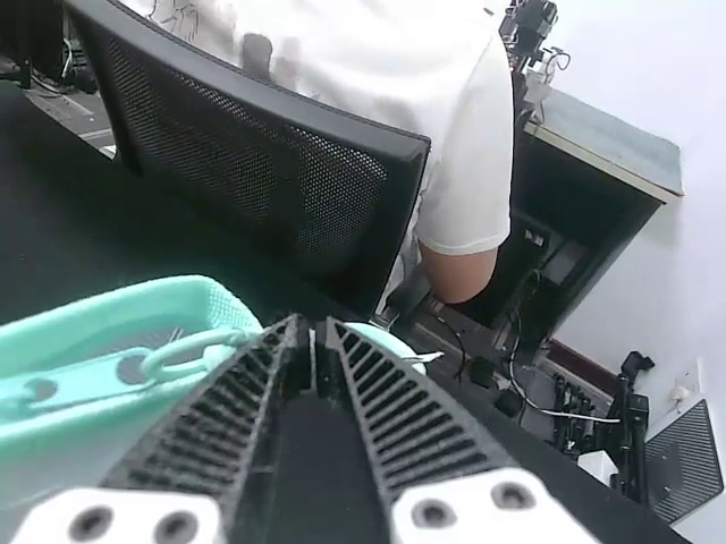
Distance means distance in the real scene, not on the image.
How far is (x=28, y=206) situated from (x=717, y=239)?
1599mm

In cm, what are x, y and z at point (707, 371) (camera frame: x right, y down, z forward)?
(90.7, 27.4, 133.6)

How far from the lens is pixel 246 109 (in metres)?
0.439

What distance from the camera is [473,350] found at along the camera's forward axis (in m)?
1.634

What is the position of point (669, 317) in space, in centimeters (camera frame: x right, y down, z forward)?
(93.6, 15.6, 154.9)

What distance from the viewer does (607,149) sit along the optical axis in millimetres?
1349

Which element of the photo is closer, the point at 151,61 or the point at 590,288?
the point at 151,61

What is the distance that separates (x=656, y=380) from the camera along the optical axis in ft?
4.983

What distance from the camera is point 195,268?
1.506 feet

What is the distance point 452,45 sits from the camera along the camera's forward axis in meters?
0.439

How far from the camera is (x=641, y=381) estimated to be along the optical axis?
5.200 ft

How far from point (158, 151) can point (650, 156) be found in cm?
136.3

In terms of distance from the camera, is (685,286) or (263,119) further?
(685,286)

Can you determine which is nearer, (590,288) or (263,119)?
(263,119)

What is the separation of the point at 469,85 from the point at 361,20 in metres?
0.111

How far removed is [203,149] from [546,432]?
50.36 inches

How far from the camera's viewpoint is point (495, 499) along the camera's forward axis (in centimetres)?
7.8

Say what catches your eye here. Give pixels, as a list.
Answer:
- mesh-backed chair (250, 170)
